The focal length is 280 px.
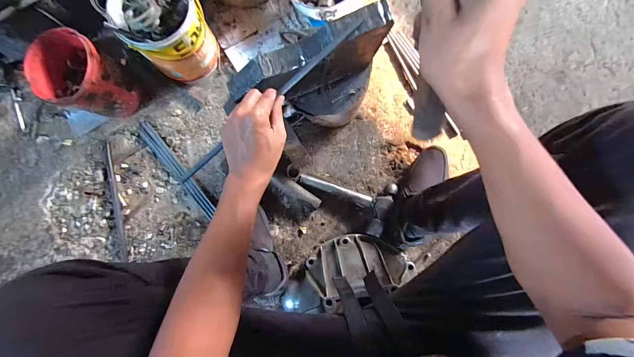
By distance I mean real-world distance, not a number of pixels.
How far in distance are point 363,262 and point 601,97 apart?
2.598 ft

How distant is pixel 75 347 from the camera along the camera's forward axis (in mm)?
851

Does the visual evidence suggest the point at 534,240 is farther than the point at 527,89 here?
No

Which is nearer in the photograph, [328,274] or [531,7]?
[328,274]

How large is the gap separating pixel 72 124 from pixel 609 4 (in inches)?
60.06

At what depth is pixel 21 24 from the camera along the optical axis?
65.3 cm

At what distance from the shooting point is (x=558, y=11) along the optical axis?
79.6 cm

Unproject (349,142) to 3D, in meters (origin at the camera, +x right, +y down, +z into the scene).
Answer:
(0.088, -0.095, 0.751)

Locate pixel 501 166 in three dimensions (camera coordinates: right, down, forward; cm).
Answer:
(15.8, -1.1, 23.9)

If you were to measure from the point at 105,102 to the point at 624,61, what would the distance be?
53.78 inches

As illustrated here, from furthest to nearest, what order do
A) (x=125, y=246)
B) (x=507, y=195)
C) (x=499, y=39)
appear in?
(x=125, y=246) > (x=507, y=195) > (x=499, y=39)

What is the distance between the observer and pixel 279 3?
0.79 meters

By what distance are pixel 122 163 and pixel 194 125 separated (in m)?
0.21

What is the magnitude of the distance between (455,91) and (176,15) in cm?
64.2

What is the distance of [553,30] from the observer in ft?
2.59

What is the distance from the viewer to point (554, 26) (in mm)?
791

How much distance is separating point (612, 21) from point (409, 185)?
2.557 feet

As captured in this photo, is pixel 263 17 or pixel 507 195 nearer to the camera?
pixel 507 195

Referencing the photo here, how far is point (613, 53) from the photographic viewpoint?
30.48 inches

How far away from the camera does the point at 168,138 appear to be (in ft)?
2.46

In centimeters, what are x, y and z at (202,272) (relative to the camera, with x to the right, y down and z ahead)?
(-11.9, 9.8, 29.2)

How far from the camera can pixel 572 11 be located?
0.79 m

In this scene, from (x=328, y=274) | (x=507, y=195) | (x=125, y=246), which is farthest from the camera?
(x=125, y=246)
